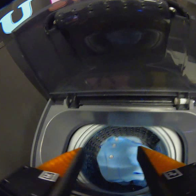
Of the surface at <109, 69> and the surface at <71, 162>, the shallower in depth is the surface at <71, 162>.
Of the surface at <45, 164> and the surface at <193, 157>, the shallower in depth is the surface at <45, 164>.
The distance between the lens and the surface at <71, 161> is 10.1 centimetres.
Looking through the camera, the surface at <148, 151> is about 11.9 centimetres away.
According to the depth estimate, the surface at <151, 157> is 10.0 centimetres from the camera.
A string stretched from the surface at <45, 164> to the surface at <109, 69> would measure 22.4 centimetres.
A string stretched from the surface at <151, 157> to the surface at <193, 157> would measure 11.9 centimetres.
